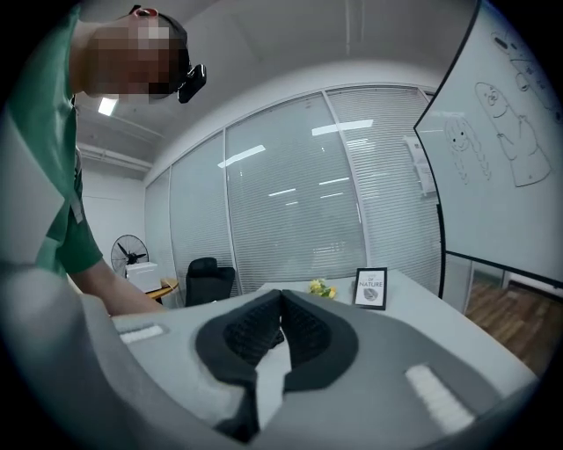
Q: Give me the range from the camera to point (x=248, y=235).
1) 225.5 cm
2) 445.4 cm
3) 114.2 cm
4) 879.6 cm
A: 3) 114.2 cm
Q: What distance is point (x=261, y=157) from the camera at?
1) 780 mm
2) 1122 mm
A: 2) 1122 mm
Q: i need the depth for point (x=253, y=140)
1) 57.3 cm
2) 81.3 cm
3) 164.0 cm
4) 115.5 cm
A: 4) 115.5 cm
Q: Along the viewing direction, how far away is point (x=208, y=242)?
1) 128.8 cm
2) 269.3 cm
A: 1) 128.8 cm
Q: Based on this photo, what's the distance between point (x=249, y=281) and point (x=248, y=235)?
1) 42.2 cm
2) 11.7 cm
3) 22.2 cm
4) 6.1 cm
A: 1) 42.2 cm
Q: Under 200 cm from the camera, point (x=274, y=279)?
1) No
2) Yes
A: 2) Yes
